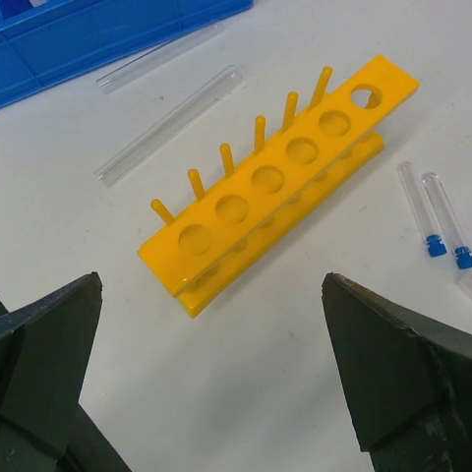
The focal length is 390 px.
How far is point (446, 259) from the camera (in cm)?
31.9
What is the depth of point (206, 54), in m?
0.411
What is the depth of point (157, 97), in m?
0.400
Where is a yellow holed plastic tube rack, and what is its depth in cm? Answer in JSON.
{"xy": [206, 245], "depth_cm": 25.4}
